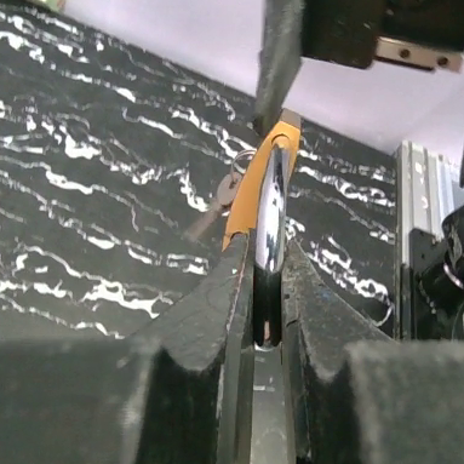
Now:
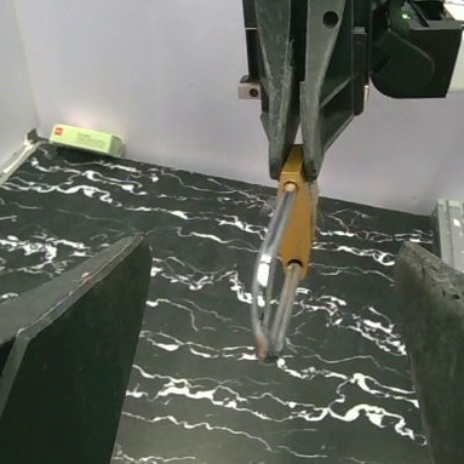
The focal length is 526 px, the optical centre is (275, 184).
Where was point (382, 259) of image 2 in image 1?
[344, 190]
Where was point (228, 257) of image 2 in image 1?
[180, 154]
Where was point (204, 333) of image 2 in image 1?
[145, 235]
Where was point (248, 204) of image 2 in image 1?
[207, 100]
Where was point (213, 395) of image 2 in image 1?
[152, 307]
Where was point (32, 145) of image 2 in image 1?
out of view
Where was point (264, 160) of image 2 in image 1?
[232, 55]
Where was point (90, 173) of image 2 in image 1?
[18, 21]
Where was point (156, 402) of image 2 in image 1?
[82, 306]
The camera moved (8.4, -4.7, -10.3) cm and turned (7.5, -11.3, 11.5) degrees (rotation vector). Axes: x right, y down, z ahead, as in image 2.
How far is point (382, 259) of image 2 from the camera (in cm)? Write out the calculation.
Same point in image 1: (344, 190)
Lens distortion: small
Corrected for the turn = (344, 190) rotated by (-7.5, 11.3, -11.5) degrees = (461, 235)
Shift in x = 461 - 382 = 79 px
Pixels from centre = 461 - 275 = 186 px
Depth = (focal length × move right - pixels from centre × move ahead) / shift = (526 × 8.4 - 186 × (-10.3)) / 79 = (4418.4 - (-1915.8)) / 79 = 6334.2 / 79 = 80.2 cm
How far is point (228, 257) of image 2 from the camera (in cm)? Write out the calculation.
Same point in image 1: (180, 154)
Lens distortion: small
Corrected for the turn = (180, 154) rotated by (-7.5, 11.3, -11.5) degrees = (287, 232)
Shift in x = 287 - 228 = 59 px
Pixels from centre = 287 - 275 = 12 px
Depth = (focal length × move right - pixels from centre × move ahead) / shift = (526 × 8.4 - 12 × (-10.3)) / 59 = (4418.4 - (-123.6)) / 59 = 4542 / 59 = 77.0 cm
